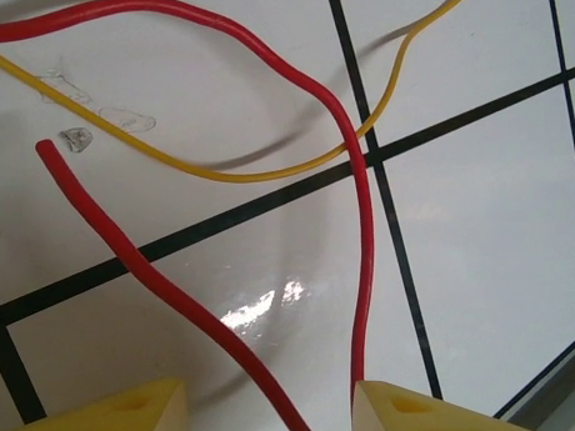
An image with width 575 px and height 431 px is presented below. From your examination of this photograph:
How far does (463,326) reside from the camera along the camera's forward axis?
159mm

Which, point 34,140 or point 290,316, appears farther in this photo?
point 290,316

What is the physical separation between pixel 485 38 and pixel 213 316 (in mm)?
124

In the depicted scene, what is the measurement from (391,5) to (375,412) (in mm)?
110

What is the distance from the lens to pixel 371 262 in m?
0.132

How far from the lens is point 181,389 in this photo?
0.087 m

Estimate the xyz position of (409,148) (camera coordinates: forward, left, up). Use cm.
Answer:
(14.4, -3.5, 1.9)

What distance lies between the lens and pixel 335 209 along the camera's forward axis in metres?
0.130

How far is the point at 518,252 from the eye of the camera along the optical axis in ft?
0.573

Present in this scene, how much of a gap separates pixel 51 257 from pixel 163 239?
0.022 m

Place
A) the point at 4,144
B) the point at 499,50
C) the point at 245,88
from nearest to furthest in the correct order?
the point at 4,144 < the point at 245,88 < the point at 499,50

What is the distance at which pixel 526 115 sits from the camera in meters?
0.175

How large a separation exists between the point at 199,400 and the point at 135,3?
86 millimetres

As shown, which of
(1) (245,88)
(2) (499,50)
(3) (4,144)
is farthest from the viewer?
(2) (499,50)

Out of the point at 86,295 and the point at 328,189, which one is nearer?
the point at 86,295

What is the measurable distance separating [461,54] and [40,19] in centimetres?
12.1

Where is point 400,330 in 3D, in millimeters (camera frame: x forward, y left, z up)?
(144, -33, -33)

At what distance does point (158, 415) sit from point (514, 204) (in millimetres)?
143

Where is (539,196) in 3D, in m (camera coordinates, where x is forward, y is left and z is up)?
(0.181, -0.090, 0.007)

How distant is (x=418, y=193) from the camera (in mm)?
147

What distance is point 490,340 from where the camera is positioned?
16.8 cm

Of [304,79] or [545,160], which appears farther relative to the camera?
[545,160]

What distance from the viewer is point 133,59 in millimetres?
100
